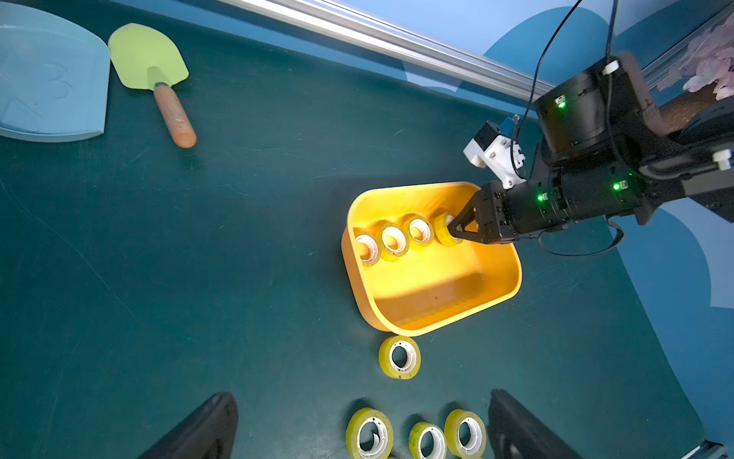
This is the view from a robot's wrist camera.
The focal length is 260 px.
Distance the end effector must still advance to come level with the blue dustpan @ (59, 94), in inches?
around 9.4 in

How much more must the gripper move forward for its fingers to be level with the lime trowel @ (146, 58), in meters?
around 0.308 m

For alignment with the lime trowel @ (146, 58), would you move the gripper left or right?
left

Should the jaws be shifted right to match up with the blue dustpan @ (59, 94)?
nope

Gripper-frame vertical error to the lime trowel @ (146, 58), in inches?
up: 5.3 in

